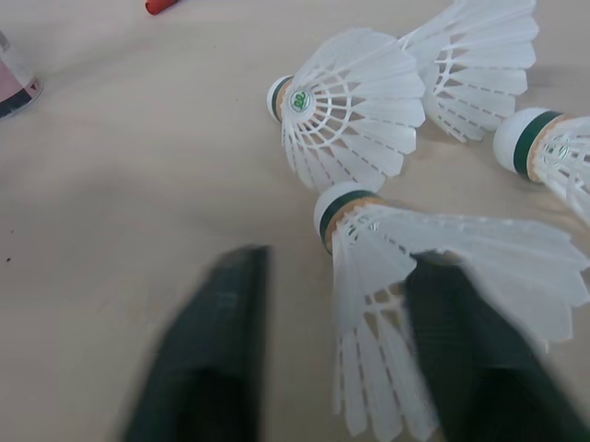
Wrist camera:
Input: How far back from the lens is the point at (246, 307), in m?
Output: 0.065 m.
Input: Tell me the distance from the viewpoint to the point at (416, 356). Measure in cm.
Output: 7.2 cm.
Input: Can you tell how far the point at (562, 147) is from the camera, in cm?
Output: 12.8 cm.
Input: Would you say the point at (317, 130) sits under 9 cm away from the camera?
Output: No.
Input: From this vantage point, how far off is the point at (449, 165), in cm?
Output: 16.7 cm.
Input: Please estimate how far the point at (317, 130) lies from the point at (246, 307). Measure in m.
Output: 0.112 m.
